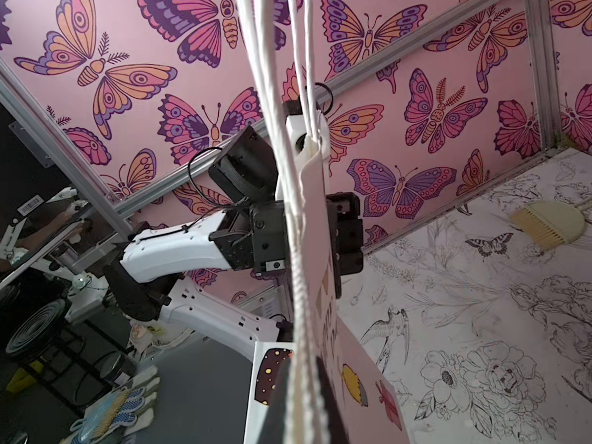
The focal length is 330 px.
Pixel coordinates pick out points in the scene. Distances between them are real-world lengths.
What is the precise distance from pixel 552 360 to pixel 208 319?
1.746 ft

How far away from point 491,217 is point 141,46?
813 mm

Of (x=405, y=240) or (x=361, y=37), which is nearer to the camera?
(x=361, y=37)

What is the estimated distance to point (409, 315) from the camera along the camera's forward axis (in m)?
0.685

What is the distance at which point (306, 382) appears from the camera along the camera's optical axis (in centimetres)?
7.1

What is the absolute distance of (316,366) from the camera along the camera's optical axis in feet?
0.236

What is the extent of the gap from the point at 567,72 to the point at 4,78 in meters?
1.159

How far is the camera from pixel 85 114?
0.674 metres

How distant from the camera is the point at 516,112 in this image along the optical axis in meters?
0.807

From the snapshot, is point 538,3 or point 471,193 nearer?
point 538,3

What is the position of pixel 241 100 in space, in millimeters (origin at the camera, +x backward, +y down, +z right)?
(-703, -247, -117)

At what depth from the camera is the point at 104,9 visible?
1.940ft

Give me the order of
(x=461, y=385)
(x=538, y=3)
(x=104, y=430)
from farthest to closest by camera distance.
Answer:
(x=104, y=430) → (x=538, y=3) → (x=461, y=385)

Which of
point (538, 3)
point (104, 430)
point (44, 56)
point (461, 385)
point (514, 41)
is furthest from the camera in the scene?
point (104, 430)

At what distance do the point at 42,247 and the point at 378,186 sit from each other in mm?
809

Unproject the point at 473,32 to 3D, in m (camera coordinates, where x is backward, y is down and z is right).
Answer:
(-0.698, -0.392, 0.393)

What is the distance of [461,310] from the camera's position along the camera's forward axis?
64.0cm

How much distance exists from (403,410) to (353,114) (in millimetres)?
547

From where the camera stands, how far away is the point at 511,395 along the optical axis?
51.9cm

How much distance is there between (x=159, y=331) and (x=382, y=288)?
636mm

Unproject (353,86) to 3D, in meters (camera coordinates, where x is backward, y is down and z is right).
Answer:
(-0.719, -0.282, 0.127)

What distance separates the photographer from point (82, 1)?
0.581m

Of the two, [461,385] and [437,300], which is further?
[437,300]
